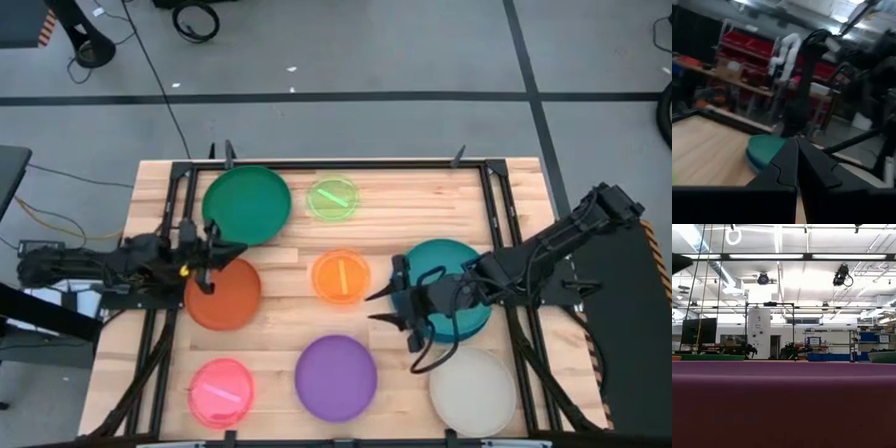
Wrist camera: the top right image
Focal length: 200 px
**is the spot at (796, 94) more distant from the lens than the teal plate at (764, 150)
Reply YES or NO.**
YES

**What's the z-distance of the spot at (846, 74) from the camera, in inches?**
15.9 inches

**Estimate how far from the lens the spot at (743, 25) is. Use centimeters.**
371.8 centimeters

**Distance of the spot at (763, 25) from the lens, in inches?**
154.6 inches

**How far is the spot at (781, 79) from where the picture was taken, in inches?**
102.9 inches

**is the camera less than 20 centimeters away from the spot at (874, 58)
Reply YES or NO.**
NO

